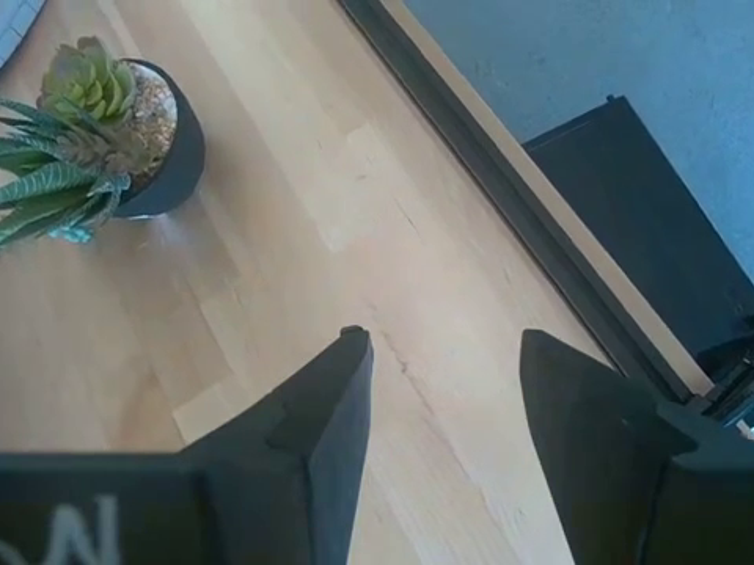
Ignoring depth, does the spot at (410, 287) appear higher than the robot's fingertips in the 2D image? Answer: Yes.
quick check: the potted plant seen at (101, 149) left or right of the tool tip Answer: Left.
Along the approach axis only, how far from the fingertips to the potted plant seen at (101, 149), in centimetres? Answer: 18.7 cm.
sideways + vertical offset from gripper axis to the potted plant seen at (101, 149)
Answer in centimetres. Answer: 17.0 cm to the left; 2.5 cm up.
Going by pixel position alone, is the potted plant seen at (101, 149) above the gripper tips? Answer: Yes.
